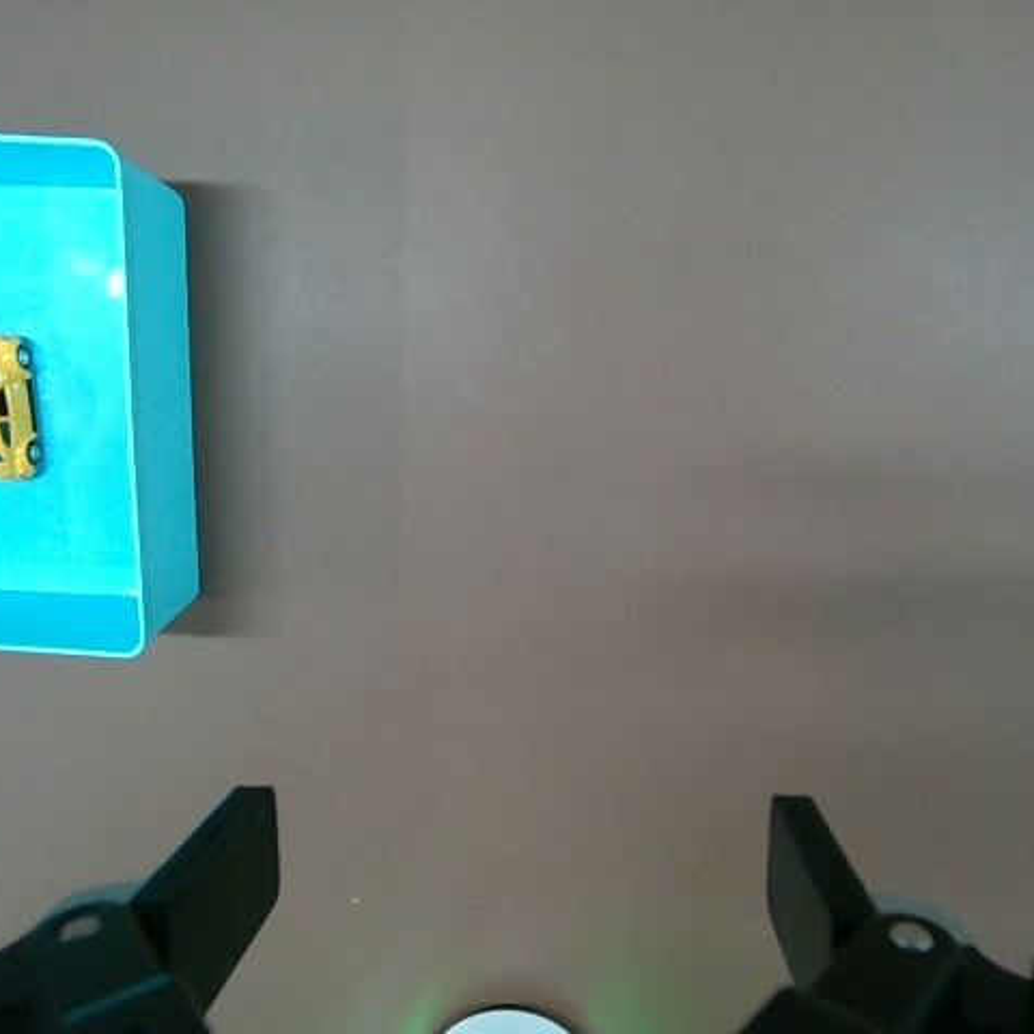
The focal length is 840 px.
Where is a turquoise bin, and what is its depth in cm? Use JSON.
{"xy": [37, 238], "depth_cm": 59.3}
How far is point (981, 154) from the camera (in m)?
0.573
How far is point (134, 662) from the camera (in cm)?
65.7
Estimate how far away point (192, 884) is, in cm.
11.7
